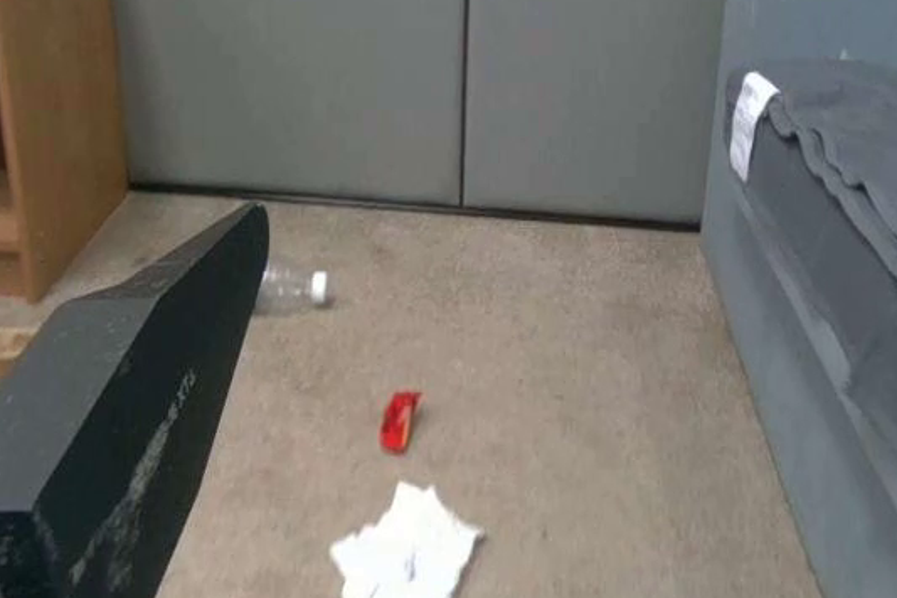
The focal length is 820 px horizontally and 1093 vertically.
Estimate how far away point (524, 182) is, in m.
1.38
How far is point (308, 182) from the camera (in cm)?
138.3
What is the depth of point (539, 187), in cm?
138.2
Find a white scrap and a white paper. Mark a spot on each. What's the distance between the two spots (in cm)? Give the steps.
White scrap: at (401, 563), depth ≈ 78.0 cm
White paper: at (754, 91), depth ≈ 94.4 cm
Difference in the image plane ≈ 52.1 cm
Depth difference = 94.4 − 78.0 = 16.4 cm
Distance = √(difference in the image plane² + depth difference²) = √(52.1² + 16.4²) = 54.6 cm
